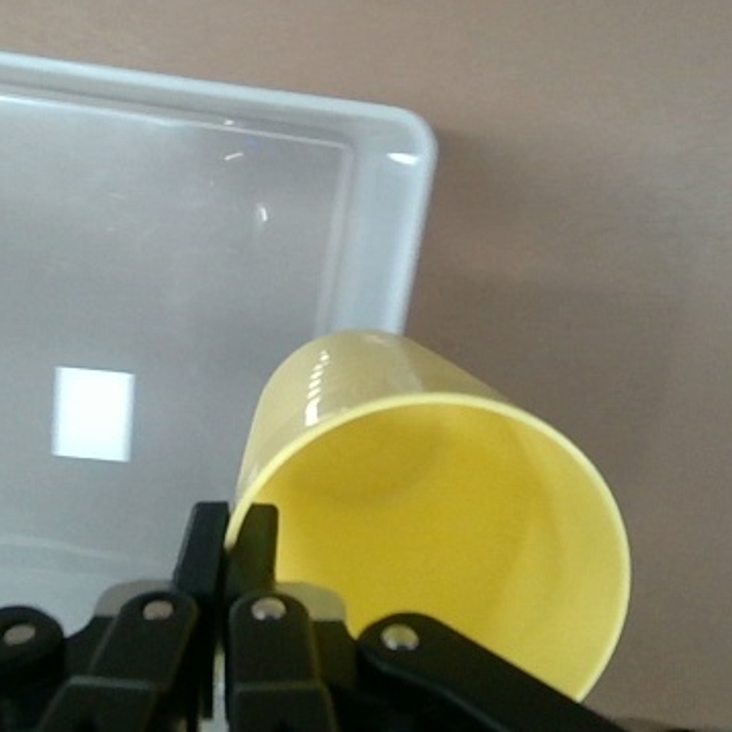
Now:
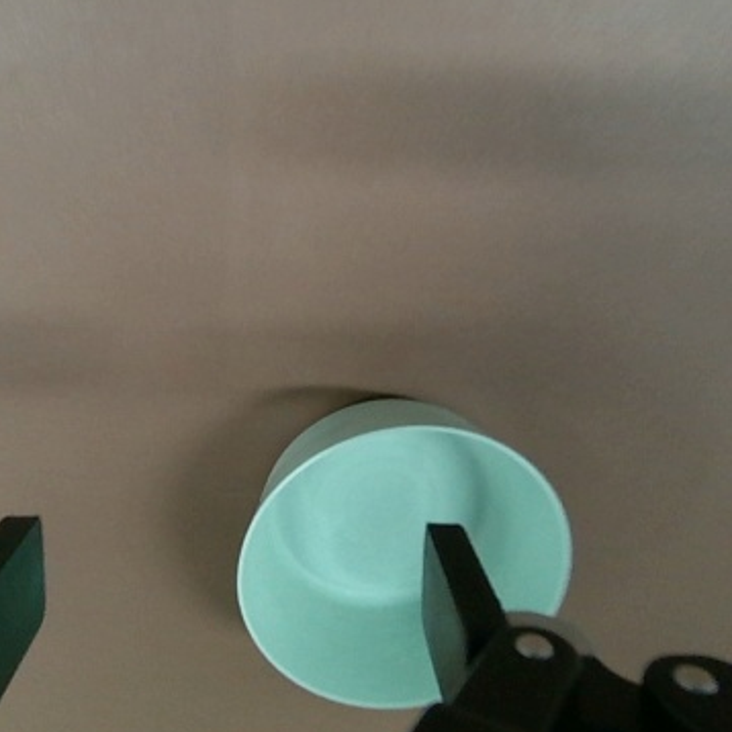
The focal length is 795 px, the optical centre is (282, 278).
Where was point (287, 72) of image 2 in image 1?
[668, 517]
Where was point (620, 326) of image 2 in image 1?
out of view
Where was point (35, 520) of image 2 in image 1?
on the gripper
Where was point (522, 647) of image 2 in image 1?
on the gripper
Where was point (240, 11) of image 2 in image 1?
[647, 478]
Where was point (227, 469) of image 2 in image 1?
out of view
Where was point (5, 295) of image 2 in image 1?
hidden
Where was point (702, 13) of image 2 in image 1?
out of view
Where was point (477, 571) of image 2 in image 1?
on the gripper
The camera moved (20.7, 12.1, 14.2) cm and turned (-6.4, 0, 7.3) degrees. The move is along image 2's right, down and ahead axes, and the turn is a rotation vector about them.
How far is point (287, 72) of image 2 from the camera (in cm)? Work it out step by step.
Match in image 1: (668, 517)
Lens distortion: small
Without the rotation = (668, 517) rotated by (6.4, 0, -7.3) degrees = (680, 374)
Parallax in x = 680 − 287 = 393 px
Pixels from centre = 680 − 282 = 398 px
Depth = (focal length × move right − pixels from centre × move ahead) / parallax = (795 × 20.7 − 398 × 14.2) / 393 = (16456.5 − 5651.6) / 393 = 10804.9 / 393 = 27.5 cm
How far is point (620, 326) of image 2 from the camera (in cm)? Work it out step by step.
Match in image 1: out of view, so can't triangulate
Depth by eye ≈ 30.6 cm
